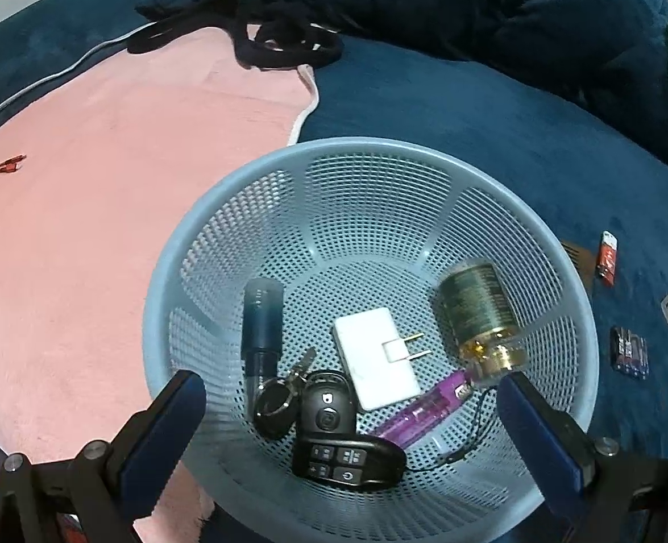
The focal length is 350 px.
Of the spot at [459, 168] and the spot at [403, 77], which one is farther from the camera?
the spot at [403, 77]

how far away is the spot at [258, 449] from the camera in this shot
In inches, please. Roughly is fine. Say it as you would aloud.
seven inches

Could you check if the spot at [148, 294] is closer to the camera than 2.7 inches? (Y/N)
N

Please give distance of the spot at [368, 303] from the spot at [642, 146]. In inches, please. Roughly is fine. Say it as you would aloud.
twenty-nine inches

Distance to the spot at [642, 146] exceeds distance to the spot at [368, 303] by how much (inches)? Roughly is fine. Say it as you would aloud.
ten inches

